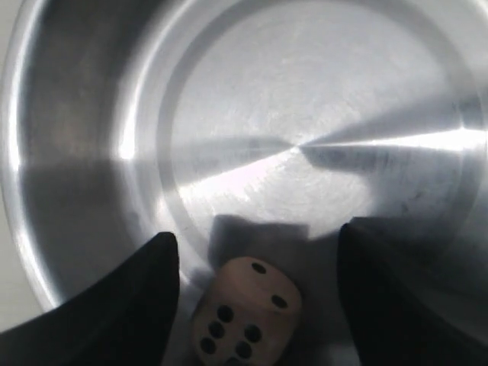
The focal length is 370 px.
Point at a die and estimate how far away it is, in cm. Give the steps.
Position in the image: (246, 316)
Edge pixels: (203, 297), (289, 340)
Span in pixels = sqrt((289 - 203)**2 + (340 - 297)**2) = 96 px
Actual span ~ 2.8 cm
Distance from the camera = focal length * actual span / span in pixels = 370 * 2.8 / 96 = 10.8 cm
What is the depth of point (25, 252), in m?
0.12
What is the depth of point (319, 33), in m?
0.13
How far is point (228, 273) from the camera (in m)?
0.12
